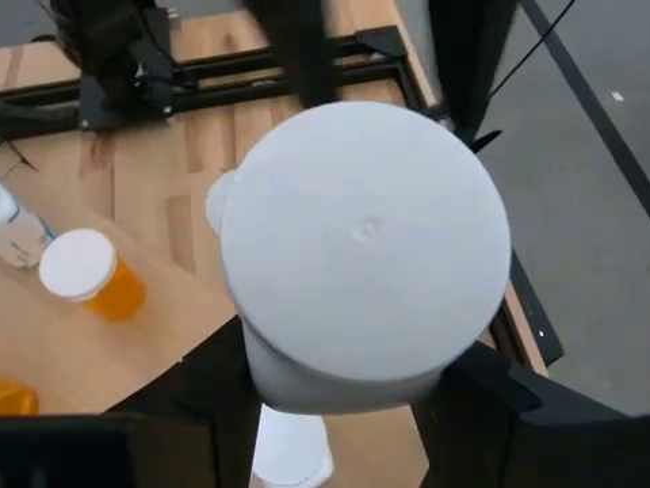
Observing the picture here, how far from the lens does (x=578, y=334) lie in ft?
4.310

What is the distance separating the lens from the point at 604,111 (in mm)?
1688

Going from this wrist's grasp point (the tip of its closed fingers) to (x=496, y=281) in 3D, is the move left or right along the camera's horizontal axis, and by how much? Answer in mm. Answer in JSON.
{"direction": "right", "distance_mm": 21}

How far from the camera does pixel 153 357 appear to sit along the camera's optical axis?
0.970ft

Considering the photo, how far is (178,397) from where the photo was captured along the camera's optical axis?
0.199 feet

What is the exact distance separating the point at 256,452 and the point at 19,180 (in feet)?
1.036

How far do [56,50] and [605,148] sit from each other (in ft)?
5.607

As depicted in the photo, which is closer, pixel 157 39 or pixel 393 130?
pixel 393 130

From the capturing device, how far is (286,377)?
0.075m

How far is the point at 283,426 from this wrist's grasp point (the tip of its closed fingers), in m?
0.117

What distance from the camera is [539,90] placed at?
1.738 m

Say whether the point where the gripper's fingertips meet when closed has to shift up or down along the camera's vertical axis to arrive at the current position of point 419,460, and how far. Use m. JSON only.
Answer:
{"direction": "down", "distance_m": 0.113}

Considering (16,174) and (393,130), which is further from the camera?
(16,174)

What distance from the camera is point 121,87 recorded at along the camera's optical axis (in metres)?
0.534

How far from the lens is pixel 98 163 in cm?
54.2

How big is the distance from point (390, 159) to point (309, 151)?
12 millimetres

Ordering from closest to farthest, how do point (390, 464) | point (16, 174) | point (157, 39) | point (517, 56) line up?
point (390, 464) < point (16, 174) < point (157, 39) < point (517, 56)

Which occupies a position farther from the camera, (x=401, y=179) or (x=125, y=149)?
(x=125, y=149)

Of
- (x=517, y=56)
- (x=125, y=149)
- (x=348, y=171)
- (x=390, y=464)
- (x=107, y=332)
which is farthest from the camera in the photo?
(x=517, y=56)

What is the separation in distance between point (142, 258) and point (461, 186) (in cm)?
30.7

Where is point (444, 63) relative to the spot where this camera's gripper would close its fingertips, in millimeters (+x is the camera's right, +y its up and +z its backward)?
(31, 71, -20)

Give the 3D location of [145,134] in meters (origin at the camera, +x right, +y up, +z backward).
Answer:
(-0.237, 0.144, -0.564)

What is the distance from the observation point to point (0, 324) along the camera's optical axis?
0.303 meters

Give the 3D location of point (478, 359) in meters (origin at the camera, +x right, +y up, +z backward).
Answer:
(0.026, -0.020, -0.077)

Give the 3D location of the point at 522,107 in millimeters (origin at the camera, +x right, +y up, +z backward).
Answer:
(739, 512, -1697)

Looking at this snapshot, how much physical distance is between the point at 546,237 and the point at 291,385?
1554 mm

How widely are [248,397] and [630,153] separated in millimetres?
1902
